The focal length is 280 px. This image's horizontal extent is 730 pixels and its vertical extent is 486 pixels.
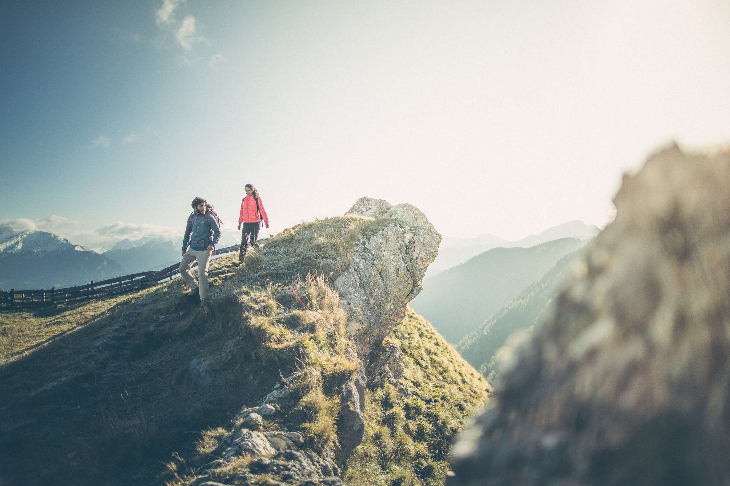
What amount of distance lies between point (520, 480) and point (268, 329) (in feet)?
16.2

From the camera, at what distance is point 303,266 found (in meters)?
8.47

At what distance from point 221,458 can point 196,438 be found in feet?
3.14

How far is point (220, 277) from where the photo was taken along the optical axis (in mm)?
8498

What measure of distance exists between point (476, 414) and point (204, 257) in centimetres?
750

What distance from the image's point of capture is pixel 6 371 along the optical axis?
6.12 metres

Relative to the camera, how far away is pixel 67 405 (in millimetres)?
4732

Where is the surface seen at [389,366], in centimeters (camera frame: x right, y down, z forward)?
(79, 399, 908)

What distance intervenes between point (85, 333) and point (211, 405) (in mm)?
5723

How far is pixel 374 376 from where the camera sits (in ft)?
27.5

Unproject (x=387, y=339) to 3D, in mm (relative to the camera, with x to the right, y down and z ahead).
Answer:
(798, 3473, 10084)

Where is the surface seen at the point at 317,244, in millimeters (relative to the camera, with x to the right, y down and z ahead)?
(-1602, 60, 9374)

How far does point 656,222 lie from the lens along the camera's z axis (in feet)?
3.69

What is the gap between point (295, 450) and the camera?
3475mm

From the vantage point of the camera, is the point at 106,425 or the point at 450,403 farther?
the point at 450,403

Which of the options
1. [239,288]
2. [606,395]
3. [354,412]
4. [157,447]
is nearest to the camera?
[606,395]

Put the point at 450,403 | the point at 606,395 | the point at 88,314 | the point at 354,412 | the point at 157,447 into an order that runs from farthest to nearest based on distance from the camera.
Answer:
the point at 88,314 > the point at 450,403 > the point at 354,412 > the point at 157,447 > the point at 606,395

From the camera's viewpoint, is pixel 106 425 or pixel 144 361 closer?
pixel 106 425

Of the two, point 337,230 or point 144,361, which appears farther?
point 337,230

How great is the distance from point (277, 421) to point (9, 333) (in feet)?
49.3

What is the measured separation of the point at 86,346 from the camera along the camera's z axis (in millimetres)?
6348

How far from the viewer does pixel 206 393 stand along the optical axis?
15.7ft

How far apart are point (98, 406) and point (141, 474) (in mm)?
2260
